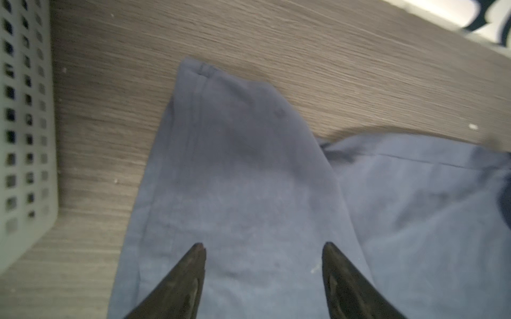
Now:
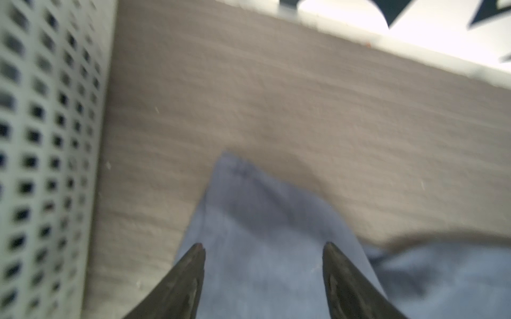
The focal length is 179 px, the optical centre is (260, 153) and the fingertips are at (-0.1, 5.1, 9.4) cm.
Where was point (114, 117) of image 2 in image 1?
[63, 18]
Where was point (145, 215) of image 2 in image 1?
[113, 118]
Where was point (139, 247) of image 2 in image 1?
[110, 147]
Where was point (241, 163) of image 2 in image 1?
[205, 69]
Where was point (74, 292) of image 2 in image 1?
[48, 193]
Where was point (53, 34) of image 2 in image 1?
out of view
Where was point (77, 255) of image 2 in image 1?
[45, 158]
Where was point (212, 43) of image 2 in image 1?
out of view
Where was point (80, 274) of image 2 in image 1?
[52, 176]
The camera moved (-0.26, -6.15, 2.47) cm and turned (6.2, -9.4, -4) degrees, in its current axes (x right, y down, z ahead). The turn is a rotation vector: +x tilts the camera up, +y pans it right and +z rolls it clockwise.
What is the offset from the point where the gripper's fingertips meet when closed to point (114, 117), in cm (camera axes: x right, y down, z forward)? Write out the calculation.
Match in image 1: (63, 18)
Lens distortion: small, but non-square pixels can throw off triangulation
Estimated depth ≈ 14.4 cm
Right of the camera = (x - centre x) * depth / focal length = (114 - 260) * 14.4 / 179 = -11.7 cm
Down from the camera = (y - centre y) * depth / focal length = (117 - 153) * 14.4 / 179 = -2.9 cm
Offset = (right, down, depth) - fingertips = (-11.7, -2.9, 14.4) - (-0.1, 5.1, 9.4) = (-11.6, -8.0, 5.0) cm
Between the fingers? no
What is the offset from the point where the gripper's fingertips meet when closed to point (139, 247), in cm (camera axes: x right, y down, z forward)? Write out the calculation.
Match in image 1: (110, 147)
Lens distortion: small
Without the rotation = (110, 147) rotated by (-6.2, 9.4, 4) degrees = (154, 158)
Parallax in y = 158 - 247 = -89 px
Pixels from centre = 158 - 153 = 5 px
Depth = (focal length * move down - pixels from centre * move ahead) / parallax = (179 * (-6.15) - 5 * 2.47) / (-89) = (-1100.85 - 12.35) / (-89) = -1113.2 / (-89) = 12.5 cm
Right of the camera ≈ -8.5 cm
Down from the camera ≈ 6.1 cm
Offset = (right, down, depth) - fingertips = (-8.5, 6.1, 12.5) - (-0.1, 5.1, 9.4) = (-8.4, 1.0, 3.1) cm
Between the fingers? no
